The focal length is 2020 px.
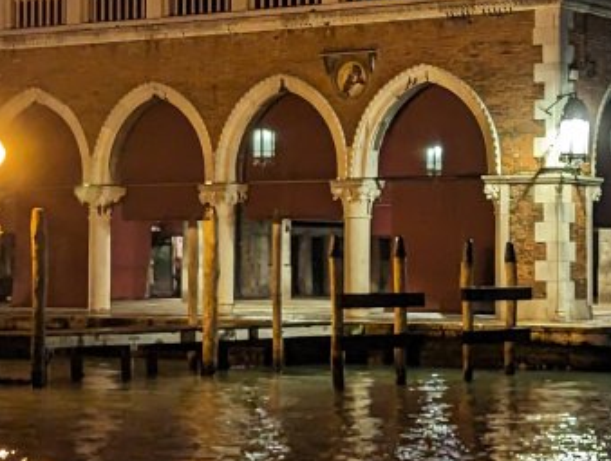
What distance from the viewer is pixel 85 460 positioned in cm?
1553

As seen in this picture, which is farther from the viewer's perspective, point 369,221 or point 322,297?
point 322,297

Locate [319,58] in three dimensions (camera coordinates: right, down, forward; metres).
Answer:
(0.18, -2.24, 26.27)

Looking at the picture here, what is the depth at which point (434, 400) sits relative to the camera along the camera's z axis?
20623 mm

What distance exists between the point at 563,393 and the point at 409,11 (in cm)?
623

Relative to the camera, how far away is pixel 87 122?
28711mm

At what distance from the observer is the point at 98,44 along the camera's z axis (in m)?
28.5

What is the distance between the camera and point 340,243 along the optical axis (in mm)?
30810

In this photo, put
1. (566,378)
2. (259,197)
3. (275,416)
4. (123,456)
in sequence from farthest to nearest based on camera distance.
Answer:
(259,197) → (566,378) → (275,416) → (123,456)

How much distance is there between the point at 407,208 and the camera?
26280mm

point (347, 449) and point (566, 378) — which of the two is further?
point (566, 378)

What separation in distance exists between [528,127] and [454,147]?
137cm

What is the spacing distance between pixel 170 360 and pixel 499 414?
8442mm

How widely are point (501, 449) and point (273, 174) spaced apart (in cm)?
1146

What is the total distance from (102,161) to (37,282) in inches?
292

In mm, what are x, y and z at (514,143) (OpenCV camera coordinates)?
(2550, -1058, 24605)

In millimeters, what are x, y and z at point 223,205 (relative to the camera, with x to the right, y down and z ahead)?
(-1115, -344, 27435)

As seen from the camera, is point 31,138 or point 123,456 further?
point 31,138

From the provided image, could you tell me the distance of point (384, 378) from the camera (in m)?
23.5

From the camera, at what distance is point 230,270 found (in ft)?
93.1

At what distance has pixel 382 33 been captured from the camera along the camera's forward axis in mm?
25673

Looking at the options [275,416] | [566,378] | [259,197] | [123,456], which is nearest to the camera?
[123,456]

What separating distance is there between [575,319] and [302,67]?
5.03 meters
